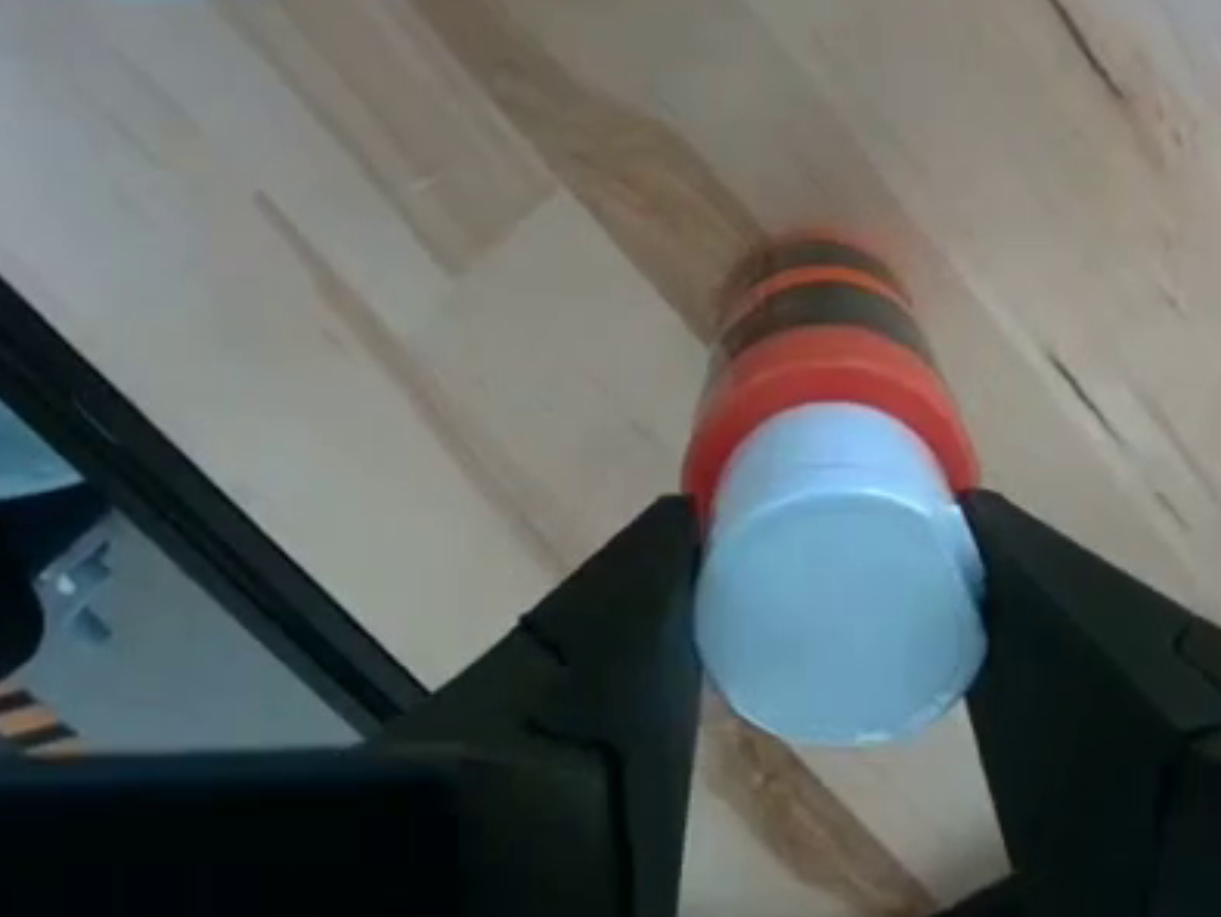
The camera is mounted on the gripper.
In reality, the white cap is 24 mm wide.
